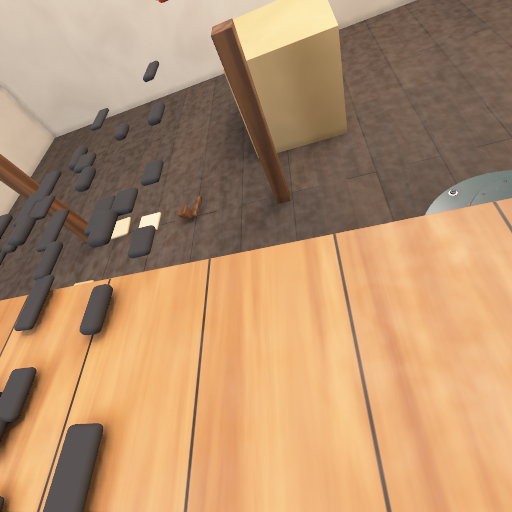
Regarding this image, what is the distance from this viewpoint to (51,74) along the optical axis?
2.184 m

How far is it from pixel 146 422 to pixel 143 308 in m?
0.099

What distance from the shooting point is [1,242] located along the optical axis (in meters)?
1.926

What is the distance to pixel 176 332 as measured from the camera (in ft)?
0.829

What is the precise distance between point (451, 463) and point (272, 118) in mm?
1386

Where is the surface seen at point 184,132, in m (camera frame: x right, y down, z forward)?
(-0.470, -0.811, 1.908)

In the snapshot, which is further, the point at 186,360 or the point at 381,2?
the point at 381,2

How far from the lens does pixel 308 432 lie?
182 millimetres

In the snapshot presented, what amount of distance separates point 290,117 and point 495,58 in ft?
3.219

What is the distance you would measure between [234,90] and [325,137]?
66.8 centimetres

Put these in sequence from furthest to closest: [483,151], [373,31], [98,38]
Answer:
[98,38], [373,31], [483,151]

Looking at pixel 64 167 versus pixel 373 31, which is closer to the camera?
pixel 373 31

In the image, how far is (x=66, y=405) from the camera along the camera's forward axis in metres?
0.250

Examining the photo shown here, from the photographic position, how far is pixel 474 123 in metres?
1.175

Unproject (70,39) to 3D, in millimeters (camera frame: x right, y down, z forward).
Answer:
(-1277, -1490, 1999)

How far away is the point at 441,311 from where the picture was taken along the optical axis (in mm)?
194

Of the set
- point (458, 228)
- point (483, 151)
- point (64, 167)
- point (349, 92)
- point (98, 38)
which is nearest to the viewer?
point (458, 228)

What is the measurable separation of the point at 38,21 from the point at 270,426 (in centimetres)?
279.3

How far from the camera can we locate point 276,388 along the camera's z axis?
20.2 cm

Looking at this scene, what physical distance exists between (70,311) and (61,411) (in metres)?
0.101

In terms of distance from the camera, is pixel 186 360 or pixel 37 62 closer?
pixel 186 360

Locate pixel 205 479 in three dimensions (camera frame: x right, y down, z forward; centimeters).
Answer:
(-3.2, 14.4, 18.7)

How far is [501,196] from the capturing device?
2.723 ft
